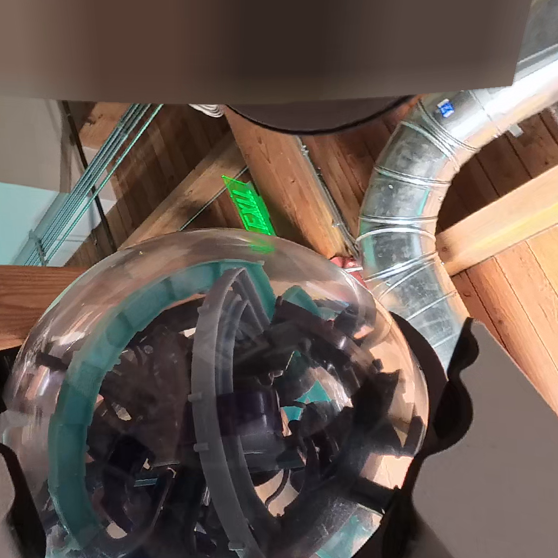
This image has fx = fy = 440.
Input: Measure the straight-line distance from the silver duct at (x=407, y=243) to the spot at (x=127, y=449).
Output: 157.8 centimetres
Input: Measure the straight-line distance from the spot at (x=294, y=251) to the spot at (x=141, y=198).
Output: 378.9 centimetres
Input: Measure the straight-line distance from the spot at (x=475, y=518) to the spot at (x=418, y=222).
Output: 162.8 centimetres
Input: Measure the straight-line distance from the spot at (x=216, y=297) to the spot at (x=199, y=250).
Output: 2.3 centimetres
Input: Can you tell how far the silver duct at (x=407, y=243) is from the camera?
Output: 160.5 centimetres
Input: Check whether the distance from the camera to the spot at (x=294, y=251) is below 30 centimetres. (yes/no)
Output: yes
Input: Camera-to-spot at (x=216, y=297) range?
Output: 12.1 centimetres
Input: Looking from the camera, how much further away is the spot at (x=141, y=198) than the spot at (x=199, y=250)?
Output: 354.3 centimetres
